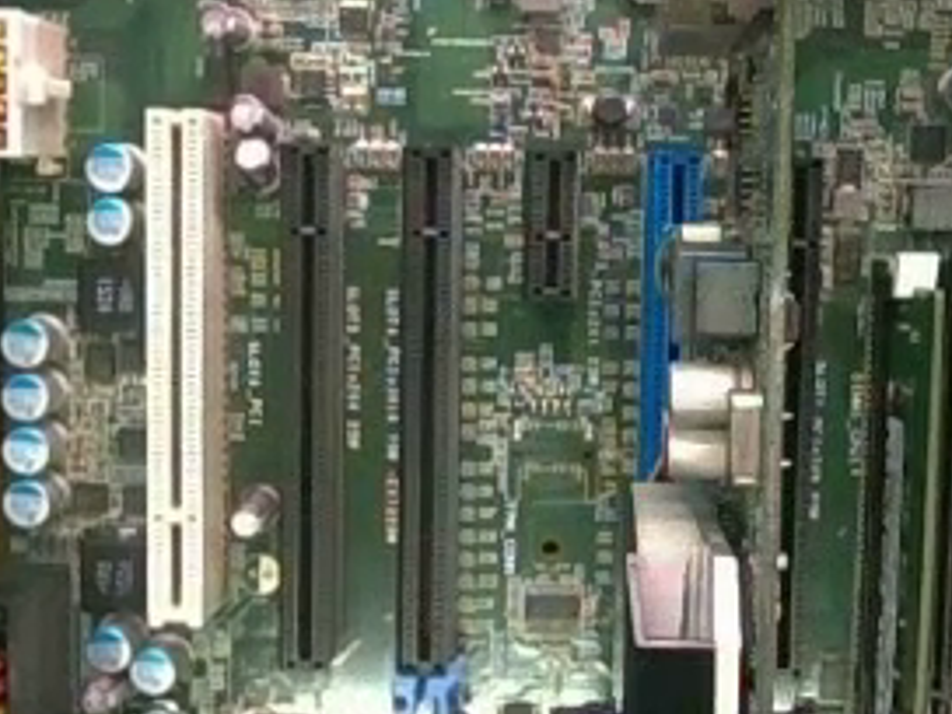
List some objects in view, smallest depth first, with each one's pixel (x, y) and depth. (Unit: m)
1. white PCI slot: [183, 148], 0.223 m
2. black RAM slot: [551, 253], 0.230 m
3. black PCIe slot: [432, 183], 0.230 m
4. black PCIe slot: [810, 180], 0.232 m
5. blue PCIe slot: [673, 176], 0.233 m
6. black RAM slot: [313, 586], 0.240 m

